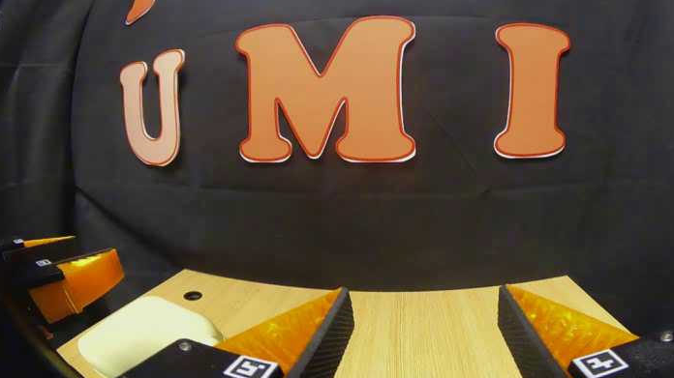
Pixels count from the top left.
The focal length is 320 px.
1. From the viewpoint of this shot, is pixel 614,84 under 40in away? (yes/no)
Yes.
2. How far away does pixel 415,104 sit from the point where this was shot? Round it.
Roughly 21in.
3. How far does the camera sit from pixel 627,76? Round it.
Roughly 16in.
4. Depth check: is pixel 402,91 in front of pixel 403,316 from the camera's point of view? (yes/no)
Yes.
